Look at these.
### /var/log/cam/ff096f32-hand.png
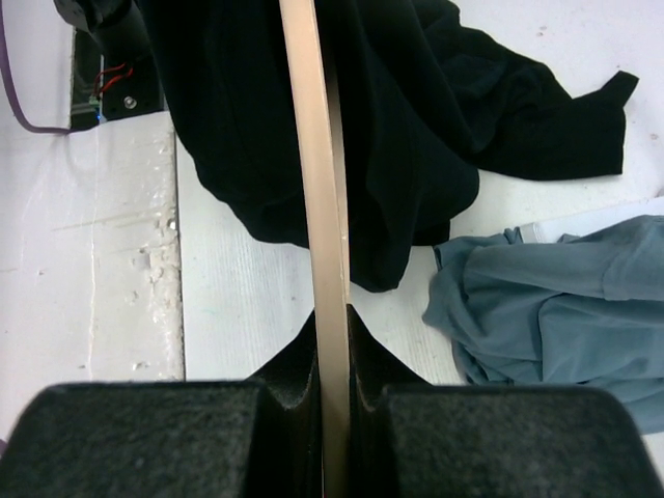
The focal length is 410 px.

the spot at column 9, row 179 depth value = 463 mm
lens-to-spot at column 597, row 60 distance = 483 mm
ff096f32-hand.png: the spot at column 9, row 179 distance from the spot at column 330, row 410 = 547 mm
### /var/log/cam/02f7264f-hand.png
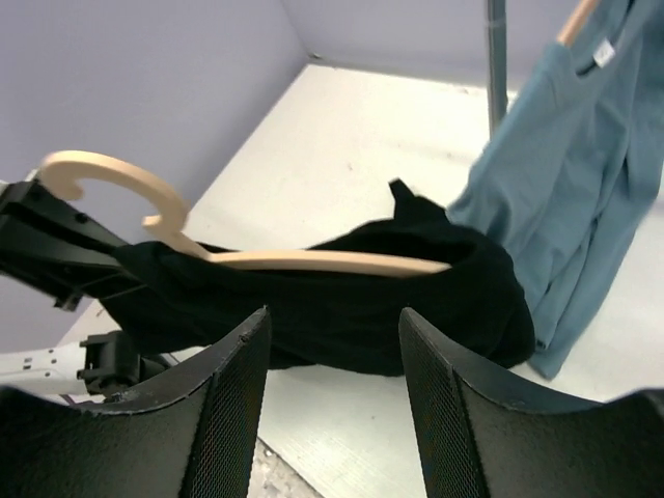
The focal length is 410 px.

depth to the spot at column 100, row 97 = 719 mm
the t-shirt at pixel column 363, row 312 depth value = 274 mm
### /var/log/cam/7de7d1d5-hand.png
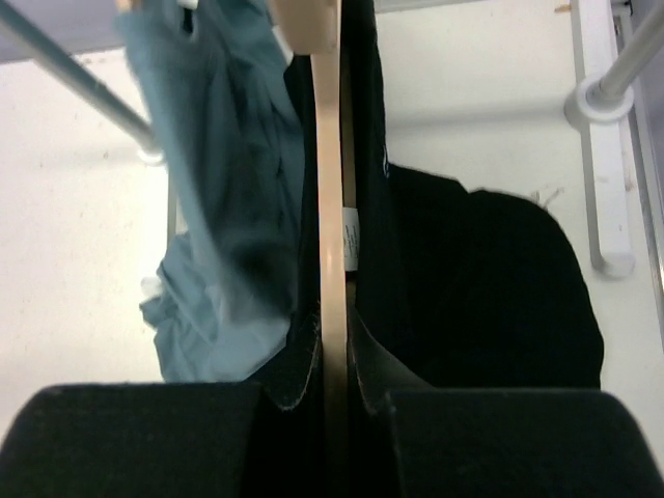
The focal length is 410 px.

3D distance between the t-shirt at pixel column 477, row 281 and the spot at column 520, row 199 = 106 mm
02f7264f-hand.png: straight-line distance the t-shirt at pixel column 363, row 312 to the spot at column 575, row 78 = 262 mm
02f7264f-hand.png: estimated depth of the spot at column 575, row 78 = 332 mm
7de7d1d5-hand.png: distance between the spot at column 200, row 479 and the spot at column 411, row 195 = 427 mm
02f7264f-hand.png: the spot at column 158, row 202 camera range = 226 mm
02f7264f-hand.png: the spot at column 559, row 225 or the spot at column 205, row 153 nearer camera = the spot at column 559, row 225
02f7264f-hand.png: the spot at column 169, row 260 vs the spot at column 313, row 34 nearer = the spot at column 169, row 260
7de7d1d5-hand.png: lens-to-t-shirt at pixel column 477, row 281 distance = 411 mm
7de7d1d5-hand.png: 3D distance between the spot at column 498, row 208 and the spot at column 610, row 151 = 126 mm
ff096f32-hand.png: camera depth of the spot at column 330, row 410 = 87 mm
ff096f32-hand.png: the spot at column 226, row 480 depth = 35 mm
